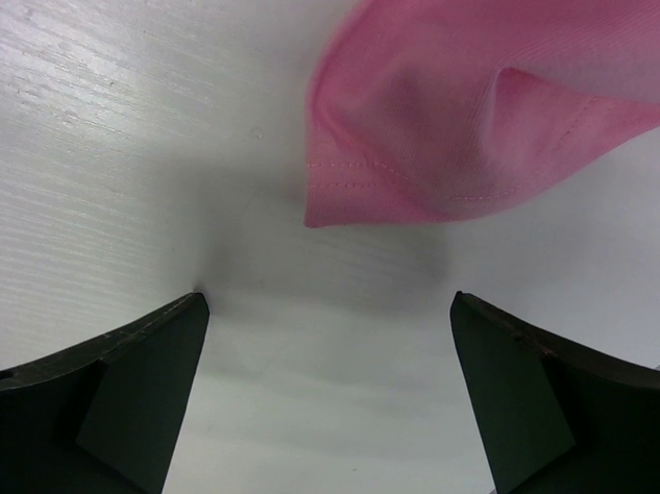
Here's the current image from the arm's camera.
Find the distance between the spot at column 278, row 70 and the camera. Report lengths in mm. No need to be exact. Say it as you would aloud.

One hundred eight millimetres.

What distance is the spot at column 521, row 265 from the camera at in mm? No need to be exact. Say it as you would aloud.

One hundred fifty-five millimetres.

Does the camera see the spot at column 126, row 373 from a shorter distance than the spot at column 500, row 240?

Yep.

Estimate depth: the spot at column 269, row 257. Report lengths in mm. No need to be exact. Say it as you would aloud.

One hundred forty-two millimetres.

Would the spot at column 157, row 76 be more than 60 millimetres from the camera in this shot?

Yep.

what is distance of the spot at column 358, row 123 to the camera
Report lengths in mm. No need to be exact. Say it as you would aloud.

One hundred seven millimetres.

